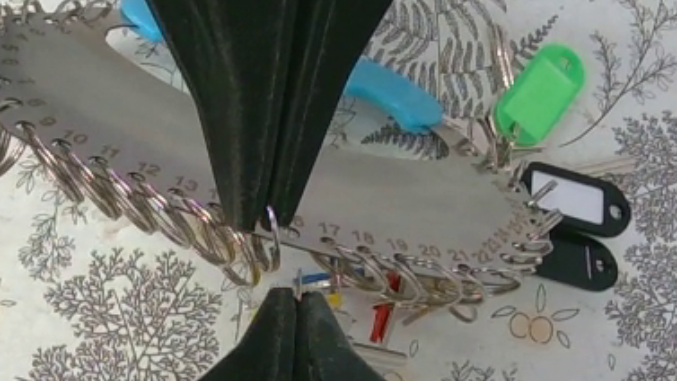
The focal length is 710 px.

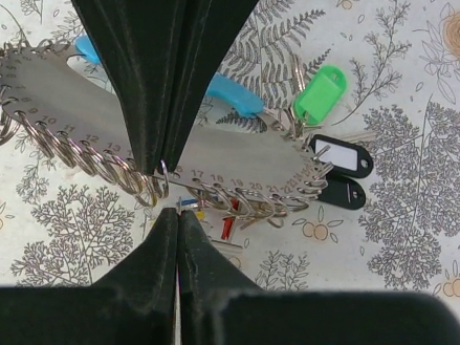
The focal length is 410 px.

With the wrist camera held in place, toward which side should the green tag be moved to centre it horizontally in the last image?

left

